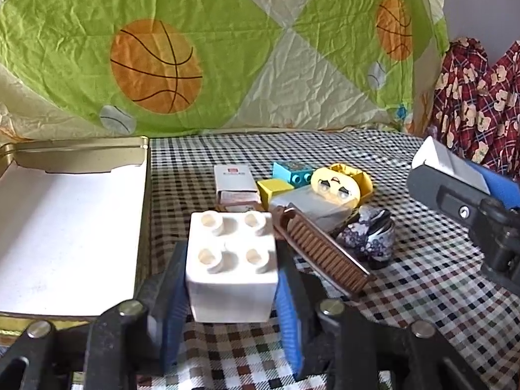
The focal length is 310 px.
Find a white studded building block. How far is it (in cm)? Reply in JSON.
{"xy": [232, 263], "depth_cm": 10.0}
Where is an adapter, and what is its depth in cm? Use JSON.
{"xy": [443, 157], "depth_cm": 13.8}
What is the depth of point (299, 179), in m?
0.332
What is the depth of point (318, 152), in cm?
51.0
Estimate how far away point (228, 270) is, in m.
0.098
